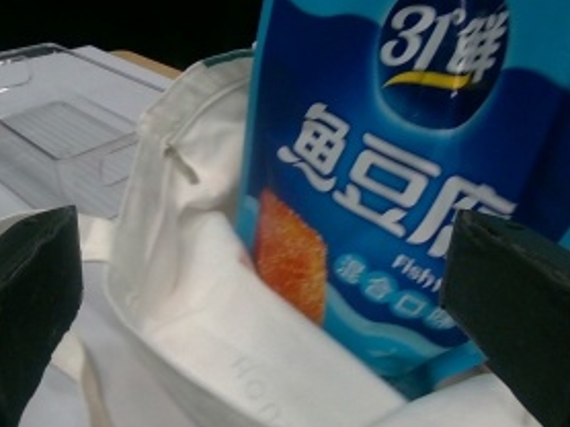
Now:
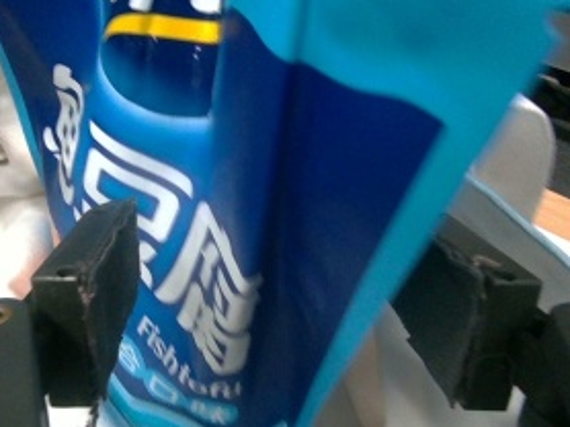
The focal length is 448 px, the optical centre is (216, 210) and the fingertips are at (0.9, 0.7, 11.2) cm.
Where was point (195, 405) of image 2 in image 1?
[434, 313]
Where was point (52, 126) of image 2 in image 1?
[289, 145]
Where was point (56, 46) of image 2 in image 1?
[315, 93]
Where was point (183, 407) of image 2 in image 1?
[421, 318]
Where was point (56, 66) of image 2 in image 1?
[314, 104]
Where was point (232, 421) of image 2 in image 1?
[453, 327]
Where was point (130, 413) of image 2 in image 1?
[356, 339]
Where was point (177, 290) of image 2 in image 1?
[428, 233]
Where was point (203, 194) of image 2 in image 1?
[455, 171]
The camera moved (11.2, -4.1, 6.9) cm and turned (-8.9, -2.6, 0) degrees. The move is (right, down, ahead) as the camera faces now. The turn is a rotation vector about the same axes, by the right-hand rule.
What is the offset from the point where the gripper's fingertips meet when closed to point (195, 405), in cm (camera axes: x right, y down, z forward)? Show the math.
Match in image 1: (434, 313)
Lens distortion: small
Corrected for the turn = (434, 313) rotated by (8.9, 2.6, 0) degrees = (454, 243)
Disparity in x = 454 − 195 = 259 px
Pixels from centre = 454 − 216 = 238 px
Depth = (focal length × move right − pixels from centre × move ahead) ÷ disparity = (448 × 11.2 − 238 × 6.9) ÷ 259 = (5017.6 − 1642.2) ÷ 259 = 3375.4 ÷ 259 = 13.0 cm
Right of the camera = (x − centre x) × depth ÷ focal length = (195 − 216) × 13.0 ÷ 448 = -0.6 cm
Down from the camera = (y − centre y) × depth ÷ focal length = (405 − 210) × 13.0 ÷ 448 = 5.7 cm
Offset = (right, down, depth) − fingertips = (-0.6, 5.7, 13.0) − (0.9, 0.7, 11.2) = (-1.5, 5.0, 1.8) cm
Between the fingers? no
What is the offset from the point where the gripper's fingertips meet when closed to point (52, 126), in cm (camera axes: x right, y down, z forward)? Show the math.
Match in image 1: (289, 145)
Lens distortion: small
Corrected for the turn = (289, 145) rotated by (8.9, 2.6, 0) degrees = (313, 71)
Disparity in x = 313 − 52 = 261 px
Pixels from centre = 313 − 216 = 97 px
Depth = (focal length × move right − pixels from centre × move ahead) ÷ disparity = (448 × 11.2 − 97 × 6.9) ÷ 261 = (5017.6 − 669.3) ÷ 261 = 4348.3 ÷ 261 = 16.7 cm
Right of the camera = (x − centre x) × depth ÷ focal length = (52 − 216) × 16.7 ÷ 448 = -6.1 cm
Down from the camera = (y − centre y) × depth ÷ focal length = (126 − 210) × 16.7 ÷ 448 = -3.1 cm
Offset = (right, down, depth) − fingertips = (-6.1, -3.1, 16.7) − (0.9, 0.7, 11.2) = (-7.0, -3.8, 5.5) cm
Between the fingers? no
